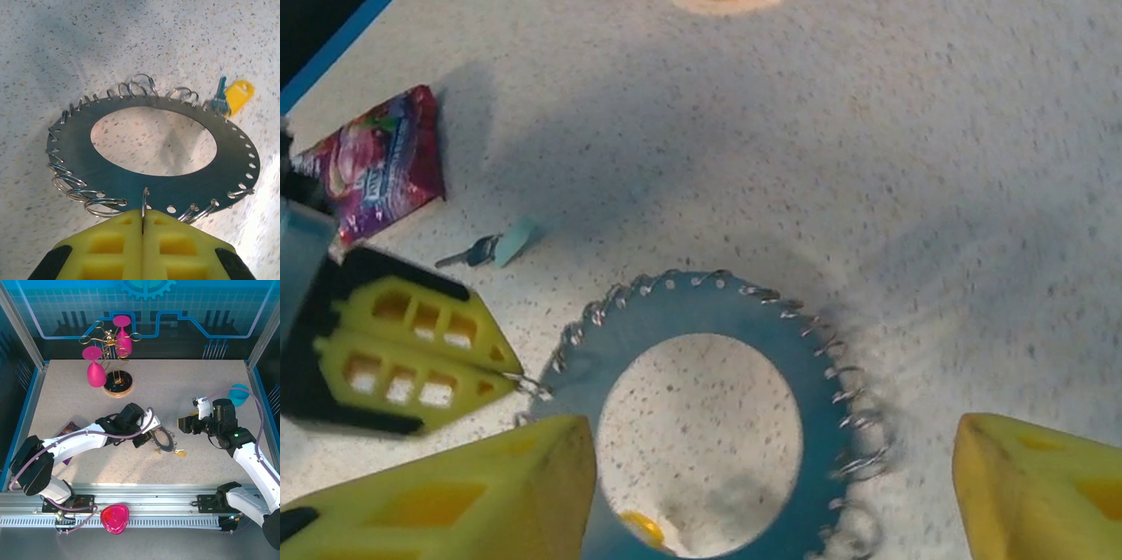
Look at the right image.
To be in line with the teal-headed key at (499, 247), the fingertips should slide eighteen centimetres to the left.
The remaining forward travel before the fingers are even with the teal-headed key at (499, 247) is twenty-nine centimetres.
